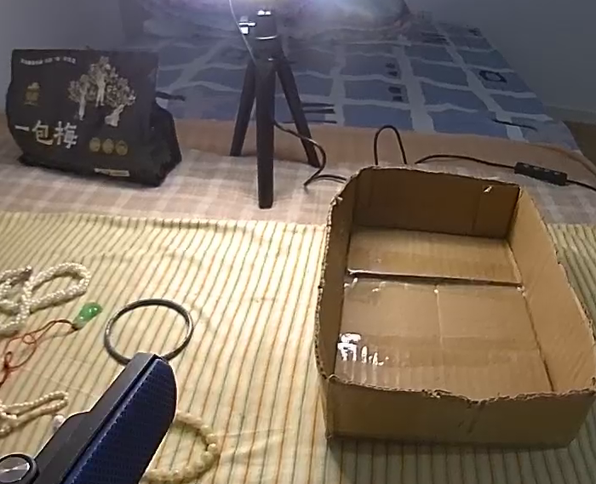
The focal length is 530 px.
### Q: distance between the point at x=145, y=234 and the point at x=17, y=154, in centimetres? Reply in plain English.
The segment joining the point at x=145, y=234 and the point at x=17, y=154 has a length of 31.0 centimetres.

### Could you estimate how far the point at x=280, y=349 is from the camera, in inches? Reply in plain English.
The point at x=280, y=349 has a depth from the camera of 15.0 inches.

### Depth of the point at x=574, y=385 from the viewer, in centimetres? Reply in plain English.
The estimated depth of the point at x=574, y=385 from the camera is 29.9 centimetres.

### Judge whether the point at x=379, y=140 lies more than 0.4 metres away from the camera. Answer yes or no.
yes

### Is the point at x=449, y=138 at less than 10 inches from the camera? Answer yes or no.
no

